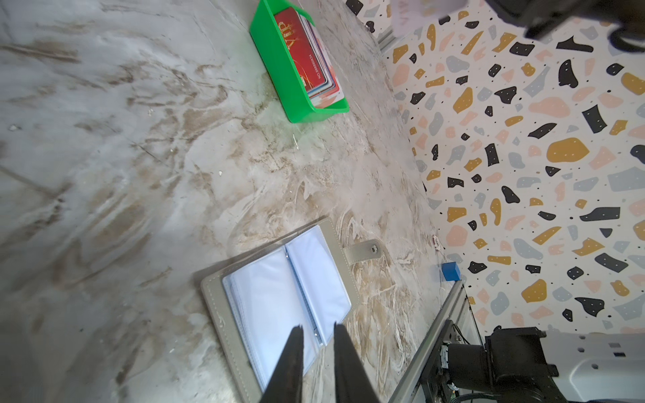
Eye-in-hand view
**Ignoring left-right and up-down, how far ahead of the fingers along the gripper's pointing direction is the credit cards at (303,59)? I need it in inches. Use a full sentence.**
Moving straight along its axis, the tool tip reaches the level of the credit cards at (303,59) after 9.9 inches.

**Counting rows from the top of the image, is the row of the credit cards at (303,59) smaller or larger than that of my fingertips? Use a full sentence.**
The row number is smaller for the credit cards at (303,59).

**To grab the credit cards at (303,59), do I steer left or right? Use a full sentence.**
To grasp the credit cards at (303,59), the jaws have to slide left.

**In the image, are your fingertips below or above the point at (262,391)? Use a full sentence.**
In the image, the fingertips are above the point at (262,391).

